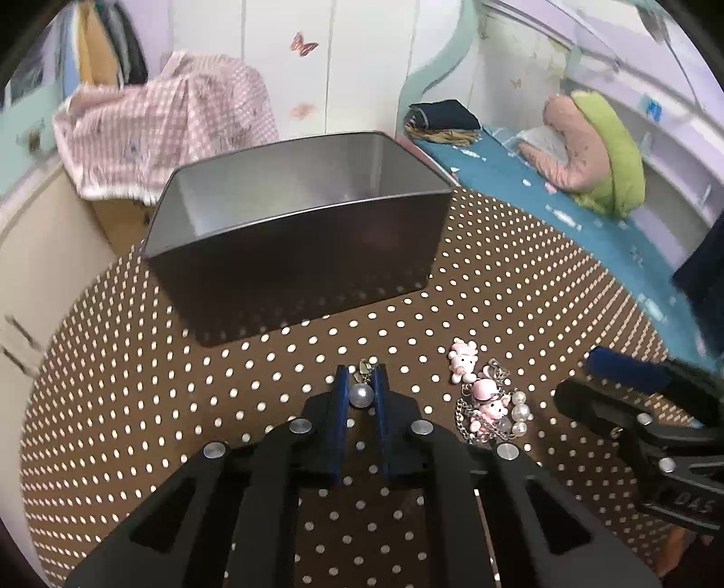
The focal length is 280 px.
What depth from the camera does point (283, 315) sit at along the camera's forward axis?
0.462 ft

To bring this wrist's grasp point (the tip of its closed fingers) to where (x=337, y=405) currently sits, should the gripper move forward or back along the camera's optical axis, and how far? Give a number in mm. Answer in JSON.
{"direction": "back", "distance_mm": 40}

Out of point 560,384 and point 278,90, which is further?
point 278,90

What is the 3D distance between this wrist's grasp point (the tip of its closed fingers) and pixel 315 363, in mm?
25

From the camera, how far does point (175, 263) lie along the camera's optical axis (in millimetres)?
91

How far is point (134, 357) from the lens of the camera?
126mm

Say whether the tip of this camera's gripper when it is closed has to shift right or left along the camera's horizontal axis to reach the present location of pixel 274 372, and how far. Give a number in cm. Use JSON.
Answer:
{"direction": "left", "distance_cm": 4.4}

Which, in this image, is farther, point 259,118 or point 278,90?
point 278,90

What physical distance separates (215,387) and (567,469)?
0.626 feet

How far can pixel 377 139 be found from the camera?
0.563 ft

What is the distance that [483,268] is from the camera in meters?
0.187

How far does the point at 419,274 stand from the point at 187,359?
0.140 metres

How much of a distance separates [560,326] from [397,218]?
13.8cm

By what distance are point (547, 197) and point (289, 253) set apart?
121.2 centimetres

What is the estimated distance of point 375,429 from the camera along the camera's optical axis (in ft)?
0.386

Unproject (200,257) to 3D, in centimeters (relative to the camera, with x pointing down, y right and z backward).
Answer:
(-1.8, -6.3, -9.5)

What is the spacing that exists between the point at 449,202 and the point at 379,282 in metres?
0.056

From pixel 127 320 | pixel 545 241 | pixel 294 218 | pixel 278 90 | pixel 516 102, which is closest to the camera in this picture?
pixel 294 218

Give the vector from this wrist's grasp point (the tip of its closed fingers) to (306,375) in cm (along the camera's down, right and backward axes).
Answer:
(0.1, -2.8, -0.1)

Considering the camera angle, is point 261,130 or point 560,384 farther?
point 261,130

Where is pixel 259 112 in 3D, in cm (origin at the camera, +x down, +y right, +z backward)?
(-74.9, -40.5, -85.8)

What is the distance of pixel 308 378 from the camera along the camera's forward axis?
0.431 feet

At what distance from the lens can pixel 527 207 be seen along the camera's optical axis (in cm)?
83.4

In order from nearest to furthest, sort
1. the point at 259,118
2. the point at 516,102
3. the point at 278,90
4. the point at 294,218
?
the point at 294,218
the point at 259,118
the point at 278,90
the point at 516,102

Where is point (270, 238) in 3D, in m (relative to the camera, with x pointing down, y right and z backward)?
(-0.025, -0.036, -0.102)

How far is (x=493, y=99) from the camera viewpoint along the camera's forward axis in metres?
1.200

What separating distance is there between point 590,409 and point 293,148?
22.0 centimetres
